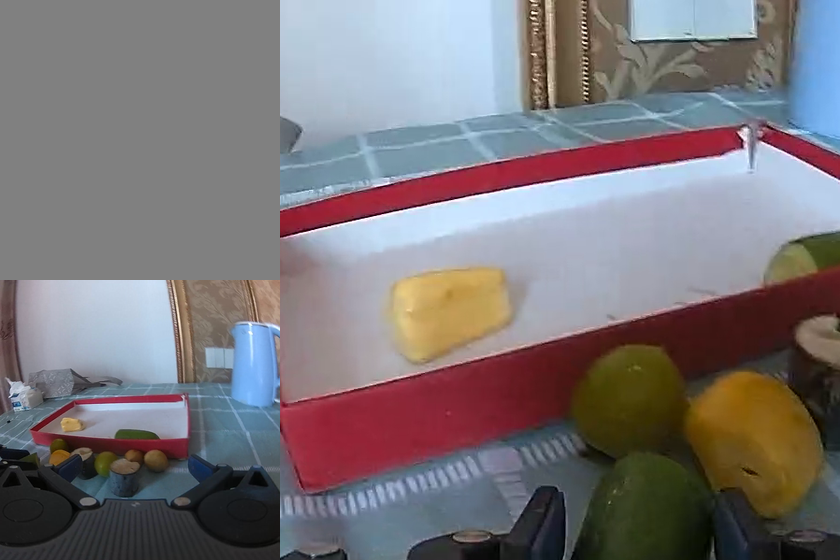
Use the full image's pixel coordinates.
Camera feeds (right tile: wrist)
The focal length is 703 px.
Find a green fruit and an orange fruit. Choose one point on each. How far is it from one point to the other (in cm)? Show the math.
Green fruit: at (631, 400), depth: about 20.6 cm
Orange fruit: at (753, 443), depth: about 19.3 cm
Difference across the image: about 3.6 cm
Depth difference = 20.6 - 19.3 = 1.3 cm
Distance = sqrt(difference across the image^2 + depth difference^2) = sqrt(3.6^2 + 1.3^2) = 3.8 cm
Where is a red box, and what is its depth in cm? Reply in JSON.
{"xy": [552, 387], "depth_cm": 22.5}
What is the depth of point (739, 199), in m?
0.42
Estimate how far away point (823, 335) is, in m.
0.23
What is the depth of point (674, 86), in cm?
81.6
